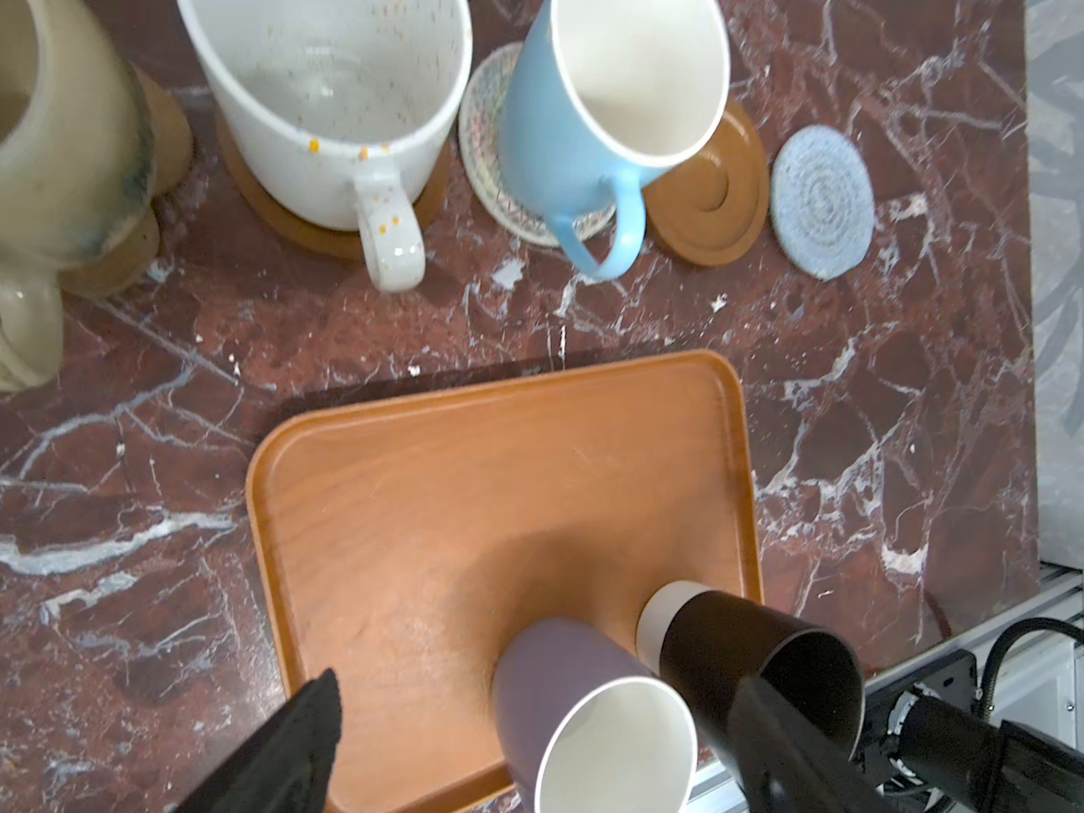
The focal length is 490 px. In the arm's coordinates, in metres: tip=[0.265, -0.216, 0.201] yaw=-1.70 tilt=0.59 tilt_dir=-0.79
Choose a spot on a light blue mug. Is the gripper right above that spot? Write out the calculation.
Light blue mug: pixel (568, 169)
Spot straight below the gripper: (400, 525)
Offset right in the picture ≈ 0.063 m
Offset up in the picture ≈ 0.157 m
Picture right, in the arm's axes = (cos(yaw), sin(yaw)) = (cos(-1.70), sin(-1.70)) = (-0.129, -0.992)
Picture up, in the arm's axes = (-sin(yaw), cos(yaw)) = (0.992, -0.129)
Move = offset right × picture right + offset up × picture up = 0.063 × (-0.129, -0.992) + 0.157 × (0.992, -0.129) = (0.148, -0.083) m
Goal = tip + move = (0.265, -0.216) + (0.148, -0.083) = (0.413, -0.299) m
Distance to move = √(0.148² + (-0.083)²) = 0.170 m
Lined up (within 0.02 m)? 0.170 ≥ 0.02, so no
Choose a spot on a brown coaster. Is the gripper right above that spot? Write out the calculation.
Brown coaster: pixel (707, 202)
Spot straight below the gripper: (400, 525)
Offset right in the picture ≈ 0.203 m
Offset up in the picture ≈ 0.193 m
Picture right, in the arm's axes = (cos(yaw), sin(yaw)) = (cos(-1.70), sin(-1.70)) = (-0.129, -0.992)
Picture up, in the arm's axes = (-sin(yaw), cos(yaw)) = (0.992, -0.129)
Move = offset right × picture right + offset up × picture up = 0.203 × (-0.129, -0.992) + 0.193 × (0.992, -0.129) = (0.165, -0.226) m
Goal = tip + move = (0.265, -0.216) + (0.165, -0.226) = (0.430, -0.442) m
Distance to move = √(0.165² + (-0.226)²) = 0.280 m
Lined up (within 0.02 m)? 0.280 ≥ 0.02, so no
